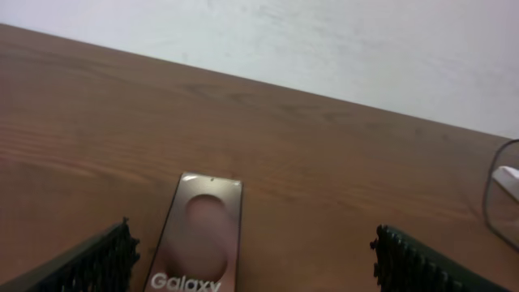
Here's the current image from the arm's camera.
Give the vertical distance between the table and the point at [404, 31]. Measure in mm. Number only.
182
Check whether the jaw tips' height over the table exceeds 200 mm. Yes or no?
No.
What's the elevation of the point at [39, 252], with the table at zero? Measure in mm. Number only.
0
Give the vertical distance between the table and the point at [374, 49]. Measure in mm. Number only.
129
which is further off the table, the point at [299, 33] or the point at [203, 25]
point at [299, 33]
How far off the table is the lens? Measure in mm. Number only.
246
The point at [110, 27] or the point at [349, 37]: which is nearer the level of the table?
point at [110, 27]
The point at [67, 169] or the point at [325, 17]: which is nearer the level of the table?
point at [67, 169]
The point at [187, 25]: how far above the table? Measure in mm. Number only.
81
